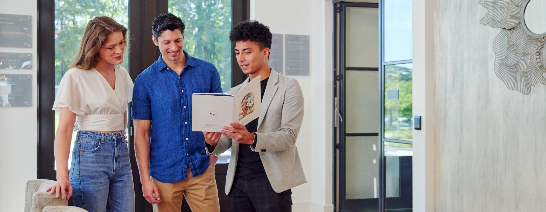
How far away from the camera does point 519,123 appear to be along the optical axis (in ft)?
7.60

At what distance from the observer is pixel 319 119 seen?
170 inches

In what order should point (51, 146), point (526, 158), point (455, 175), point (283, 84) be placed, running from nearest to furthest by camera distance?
point (283, 84) → point (526, 158) → point (455, 175) → point (51, 146)

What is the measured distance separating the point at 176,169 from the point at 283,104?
2.16 feet

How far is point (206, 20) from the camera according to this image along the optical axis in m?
4.30

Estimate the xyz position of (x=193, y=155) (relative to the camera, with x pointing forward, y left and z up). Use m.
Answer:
(2.21, 0.39, -0.24)

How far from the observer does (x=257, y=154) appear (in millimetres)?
1925

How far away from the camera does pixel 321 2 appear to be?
14.1 feet

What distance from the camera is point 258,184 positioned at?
1881mm

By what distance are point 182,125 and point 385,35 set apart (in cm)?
200

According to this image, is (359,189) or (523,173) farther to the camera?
(359,189)

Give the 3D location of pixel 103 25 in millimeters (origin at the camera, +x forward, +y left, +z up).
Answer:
(1992, 750, 355)

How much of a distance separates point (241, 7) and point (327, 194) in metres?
1.98

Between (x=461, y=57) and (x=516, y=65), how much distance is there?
1.25 ft

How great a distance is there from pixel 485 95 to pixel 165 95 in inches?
68.7

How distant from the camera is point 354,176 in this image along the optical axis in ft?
14.4

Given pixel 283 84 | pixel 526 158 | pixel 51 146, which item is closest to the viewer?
pixel 283 84

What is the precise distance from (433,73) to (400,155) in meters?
0.75

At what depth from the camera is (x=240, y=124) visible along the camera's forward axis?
1.81m

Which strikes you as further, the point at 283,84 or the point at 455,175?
the point at 455,175

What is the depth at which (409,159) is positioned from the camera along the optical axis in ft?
10.8

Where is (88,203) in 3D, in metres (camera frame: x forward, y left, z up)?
(1.92, 0.79, -0.42)

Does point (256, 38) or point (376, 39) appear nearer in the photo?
point (256, 38)
